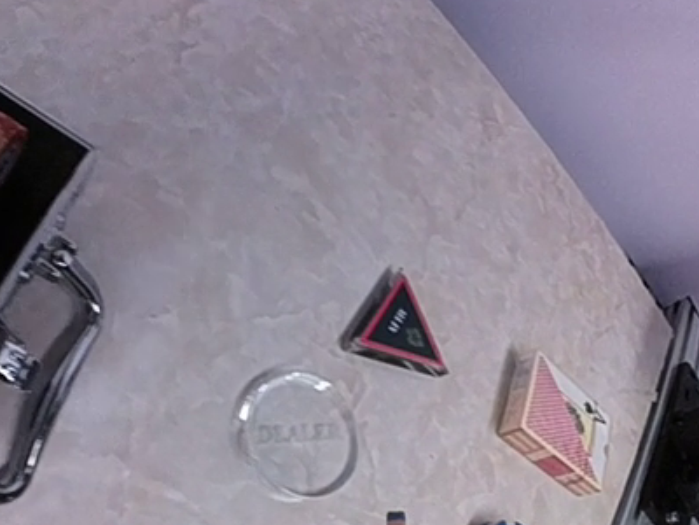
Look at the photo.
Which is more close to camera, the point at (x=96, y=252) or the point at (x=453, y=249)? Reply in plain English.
The point at (x=96, y=252) is closer.
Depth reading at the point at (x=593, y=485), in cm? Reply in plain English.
Looks like 37.8 centimetres.
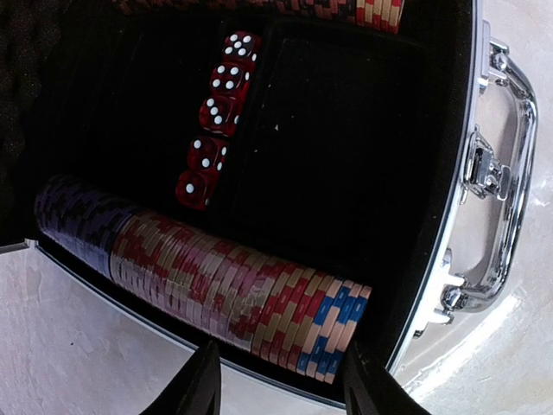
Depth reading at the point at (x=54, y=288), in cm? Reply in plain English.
Looks like 18.7 centimetres.
